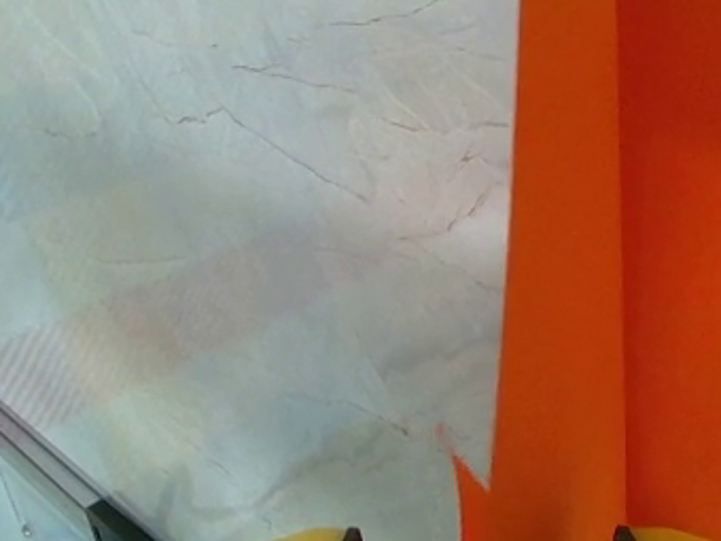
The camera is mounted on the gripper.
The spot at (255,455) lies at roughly 31.3 cm from the camera.
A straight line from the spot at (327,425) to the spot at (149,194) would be 10.3 cm long.
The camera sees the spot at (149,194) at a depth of 29.8 cm.
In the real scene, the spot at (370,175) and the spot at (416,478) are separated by 8.9 cm, point to point.
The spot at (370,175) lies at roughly 20.0 cm from the camera.
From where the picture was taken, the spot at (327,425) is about 26.3 cm away.
